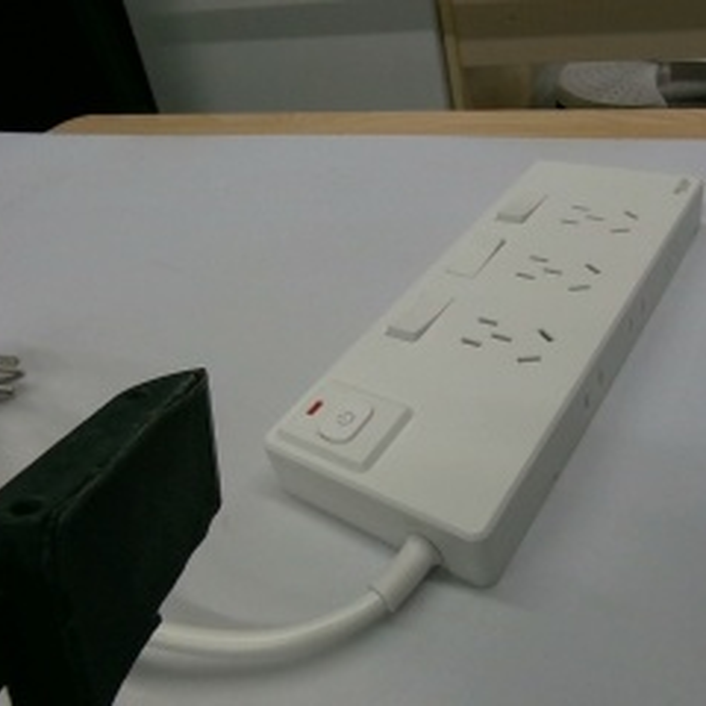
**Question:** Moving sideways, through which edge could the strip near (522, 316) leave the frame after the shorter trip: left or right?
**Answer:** right

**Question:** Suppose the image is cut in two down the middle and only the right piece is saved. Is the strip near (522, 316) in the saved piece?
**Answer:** yes

